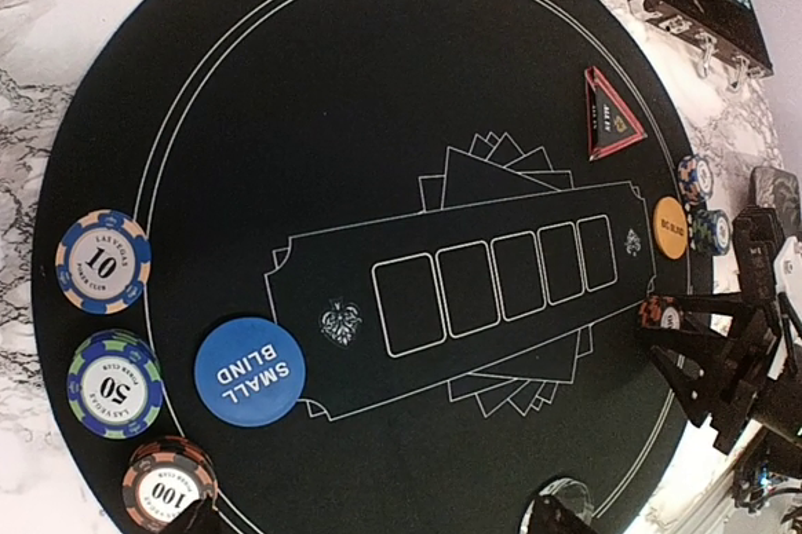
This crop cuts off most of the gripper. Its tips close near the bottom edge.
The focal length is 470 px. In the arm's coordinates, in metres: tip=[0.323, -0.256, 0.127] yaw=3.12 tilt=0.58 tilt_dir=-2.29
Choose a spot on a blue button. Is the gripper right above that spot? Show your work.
Blue button: at (248, 361)
Where the gripper would land: (274, 407)
Error right in the image ≈ -0.010 m
Error up in the image ≈ 0.021 m
Image right, in the arm's axes = (cos(yaw), sin(yaw)) = (cos(3.12), sin(3.12)) = (-1.000, 0.022)
Image up, in the arm's axes = (-sin(yaw), cos(yaw)) = (-0.022, -1.000)
Move = error right × image right + error up × image up = -0.010 × (-1.000, 0.022) + 0.021 × (-0.022, -1.000) = (0.010, -0.021) m
New position = tip + move = (0.323, -0.256) + (0.010, -0.021) = (0.333, -0.277) m
Length of the move = √(0.010² + (-0.021)²) = 0.023 m
Lined up (within 0.02 m)? 0.023 ≥ 0.02, so no
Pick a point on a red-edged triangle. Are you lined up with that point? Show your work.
Red-edged triangle: at (613, 127)
Where the gripper would land: (274, 407)
Error right in the image ≈ 0.230 m
Error up in the image ≈ 0.161 m
Image right, in the arm's axes = (cos(yaw), sin(yaw)) = (cos(3.12), sin(3.12)) = (-1.000, 0.022)
Image up, in the arm's axes = (-sin(yaw), cos(yaw)) = (-0.022, -1.000)
Move = error right × image right + error up × image up = 0.230 × (-1.000, 0.022) + 0.161 × (-0.022, -1.000) = (-0.234, -0.156) m
New position = tip + move = (0.323, -0.256) + (-0.234, -0.156) = (0.089, -0.412) m
Length of the move = √((-0.234)² + (-0.156)²) = 0.281 m
Lined up (within 0.02 m)? 0.281 ≥ 0.02, so no
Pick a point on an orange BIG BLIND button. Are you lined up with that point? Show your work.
Orange BIG BLIND button: at (671, 227)
Where the gripper would land: (274, 407)
Error right in the image ≈ 0.300 m
Error up in the image ≈ 0.094 m
Image right, in the arm's axes = (cos(yaw), sin(yaw)) = (cos(3.12), sin(3.12)) = (-1.000, 0.022)
Image up, in the arm's axes = (-sin(yaw), cos(yaw)) = (-0.022, -1.000)
Move = error right × image right + error up × image up = 0.300 × (-1.000, 0.022) + 0.094 × (-0.022, -1.000) = (-0.302, -0.087) m
New position = tip + move = (0.323, -0.256) + (-0.302, -0.087) = (0.021, -0.343) m
Length of the move = √((-0.302)² + (-0.087)²) = 0.314 m
Lined up (within 0.02 m)? 0.314 ≥ 0.02, so no
